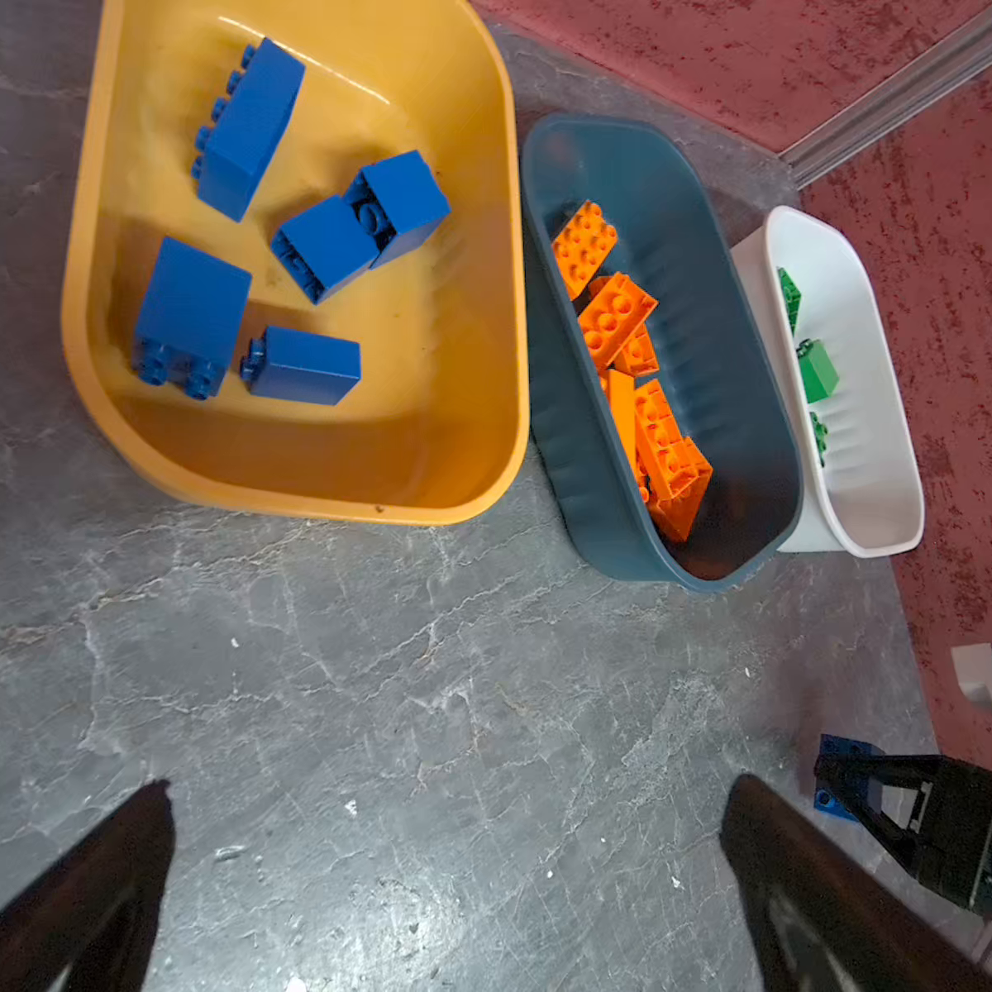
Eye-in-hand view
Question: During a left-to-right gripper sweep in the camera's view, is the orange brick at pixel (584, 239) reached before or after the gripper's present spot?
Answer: after

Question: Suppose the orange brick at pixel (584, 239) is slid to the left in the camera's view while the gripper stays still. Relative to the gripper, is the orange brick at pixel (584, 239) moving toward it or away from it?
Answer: toward it

